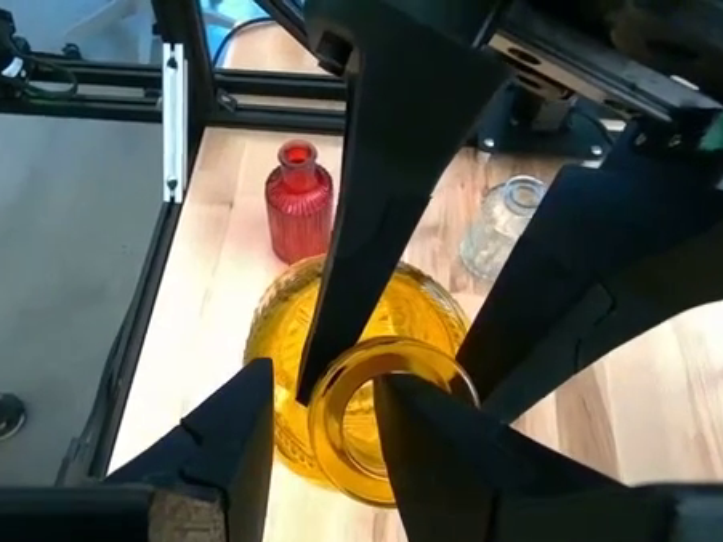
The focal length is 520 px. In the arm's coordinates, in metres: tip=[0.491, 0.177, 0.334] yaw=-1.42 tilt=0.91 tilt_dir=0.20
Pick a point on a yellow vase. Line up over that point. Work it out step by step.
Yellow vase: pixel (327, 432)
Spot straight below the gripper: (336, 376)
Offset right in the picture: about -0.002 m
Offset up in the picture: about -0.010 m
Picture right, in the arm's axes = (cos(yaw), sin(yaw)) = (cos(-1.42), sin(-1.42)) = (0.150, -0.989)
Picture up, in the arm's axes = (-sin(yaw), cos(yaw)) = (0.989, 0.150)
Move = offset right * picture right + offset up * picture up = -0.002 * (0.150, -0.989) + (-0.010) * (0.989, 0.150) = (-0.010, 0.000) m
Target = tip + move = (0.491, 0.177) + (-0.010, 0.000) = (0.481, 0.177) m
Distance to move = sqrt((-0.010)^2 + 0.000^2) = 0.010 m
Lined up before the move (within 0.02 m)? 0.010 < 0.02, so yes
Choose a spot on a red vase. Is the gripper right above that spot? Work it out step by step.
Red vase: pixel (298, 183)
Spot straight below the gripper: (336, 376)
Offset right in the picture: about -0.014 m
Offset up in the picture: about 0.234 m
Picture right, in the arm's axes = (cos(yaw), sin(yaw)) = (cos(-1.42), sin(-1.42)) = (0.150, -0.989)
Picture up, in the arm's axes = (-sin(yaw), cos(yaw)) = (0.989, 0.150)
Move = offset right * picture right + offset up * picture up = -0.014 * (0.150, -0.989) + 0.234 * (0.989, 0.150) = (0.229, 0.049) m
Target = tip + move = (0.491, 0.177) + (0.229, 0.049) = (0.720, 0.226) m
Distance to move = sqrt(0.229^2 + 0.049^2) = 0.234 m
Lined up (within 0.02 m)? 0.234 >= 0.02, so no
